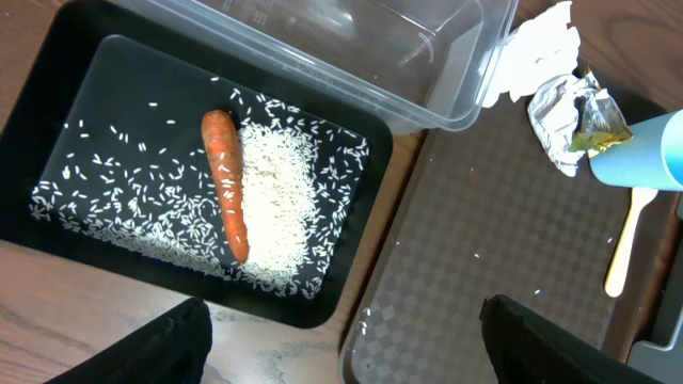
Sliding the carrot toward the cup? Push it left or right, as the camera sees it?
right
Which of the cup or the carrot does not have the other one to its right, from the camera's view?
the cup
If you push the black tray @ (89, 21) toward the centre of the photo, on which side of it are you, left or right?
left
